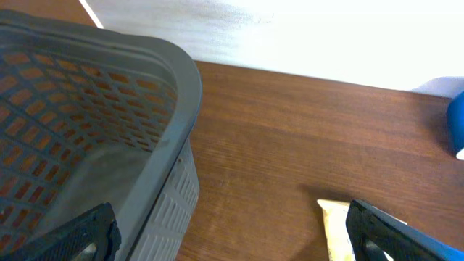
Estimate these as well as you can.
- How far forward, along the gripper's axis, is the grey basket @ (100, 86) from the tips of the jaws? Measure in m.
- Something like 0.213 m.
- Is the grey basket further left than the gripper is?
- yes
